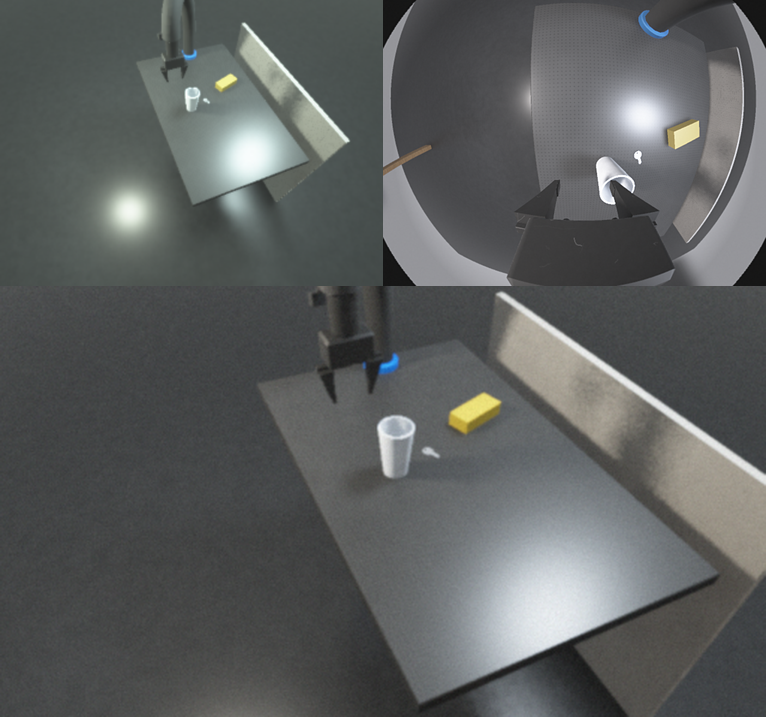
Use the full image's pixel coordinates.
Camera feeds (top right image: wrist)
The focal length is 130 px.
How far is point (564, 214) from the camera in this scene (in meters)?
0.385

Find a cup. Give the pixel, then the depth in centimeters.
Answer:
[609, 173], 23.6 centimeters

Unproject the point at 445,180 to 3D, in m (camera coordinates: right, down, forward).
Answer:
(-1.849, 0.545, 1.206)

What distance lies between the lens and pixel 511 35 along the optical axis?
0.772 meters

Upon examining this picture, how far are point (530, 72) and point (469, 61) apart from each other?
1.221 meters

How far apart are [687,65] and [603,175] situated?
1.342 feet

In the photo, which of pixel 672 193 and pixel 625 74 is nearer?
pixel 625 74

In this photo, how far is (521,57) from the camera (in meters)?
0.845

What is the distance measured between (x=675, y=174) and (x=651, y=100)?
26.7 cm

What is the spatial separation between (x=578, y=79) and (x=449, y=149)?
168.9 cm

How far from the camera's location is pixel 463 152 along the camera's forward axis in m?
1.078

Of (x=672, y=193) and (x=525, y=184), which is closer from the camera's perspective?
(x=672, y=193)

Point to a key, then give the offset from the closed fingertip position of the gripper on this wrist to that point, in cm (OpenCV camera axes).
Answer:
[638, 156], offset (15.5, -1.7, 16.1)

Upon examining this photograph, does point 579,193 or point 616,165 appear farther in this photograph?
point 579,193

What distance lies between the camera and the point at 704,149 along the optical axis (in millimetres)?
395

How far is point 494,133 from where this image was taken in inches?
40.47

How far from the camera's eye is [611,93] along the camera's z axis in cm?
28.0

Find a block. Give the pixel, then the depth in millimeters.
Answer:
(683, 133), 277 millimeters

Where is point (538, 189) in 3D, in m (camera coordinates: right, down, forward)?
(-0.350, 0.454, 1.197)

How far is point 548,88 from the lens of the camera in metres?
0.275
